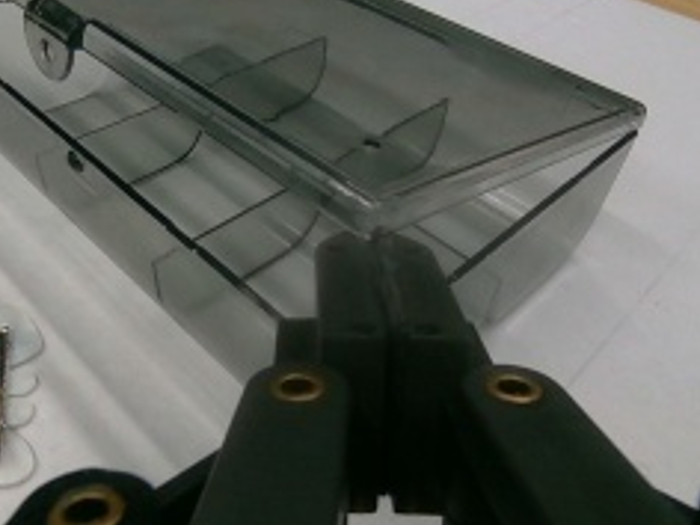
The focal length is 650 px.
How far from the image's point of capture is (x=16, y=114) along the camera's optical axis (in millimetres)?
174

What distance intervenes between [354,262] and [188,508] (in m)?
0.04

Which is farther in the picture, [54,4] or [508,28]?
[508,28]

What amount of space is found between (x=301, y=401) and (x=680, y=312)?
166mm

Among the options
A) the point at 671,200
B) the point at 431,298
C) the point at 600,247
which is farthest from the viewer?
the point at 671,200

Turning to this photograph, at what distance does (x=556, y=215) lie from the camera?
6.45 inches

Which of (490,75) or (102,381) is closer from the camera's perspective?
(102,381)

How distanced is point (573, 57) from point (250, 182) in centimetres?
18.4

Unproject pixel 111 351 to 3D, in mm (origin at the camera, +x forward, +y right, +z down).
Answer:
(166, -63, 23)

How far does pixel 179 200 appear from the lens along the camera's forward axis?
0.692 feet

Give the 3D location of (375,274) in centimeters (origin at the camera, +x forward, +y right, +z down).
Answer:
(9.1, 0.3, 0.2)

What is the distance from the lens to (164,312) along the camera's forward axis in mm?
177

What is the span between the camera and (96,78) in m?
0.25

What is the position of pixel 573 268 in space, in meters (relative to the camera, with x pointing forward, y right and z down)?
(0.206, 0.070, 0.002)

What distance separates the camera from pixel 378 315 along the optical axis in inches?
3.19

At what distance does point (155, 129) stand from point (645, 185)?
17.6 centimetres

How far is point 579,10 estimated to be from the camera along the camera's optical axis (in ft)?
1.17

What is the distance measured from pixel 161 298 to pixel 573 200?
0.359ft

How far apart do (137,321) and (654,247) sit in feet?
0.54

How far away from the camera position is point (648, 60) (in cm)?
31.8

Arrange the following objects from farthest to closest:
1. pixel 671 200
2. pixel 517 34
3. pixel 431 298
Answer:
pixel 517 34 → pixel 671 200 → pixel 431 298

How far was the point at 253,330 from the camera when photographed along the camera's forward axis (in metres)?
0.13
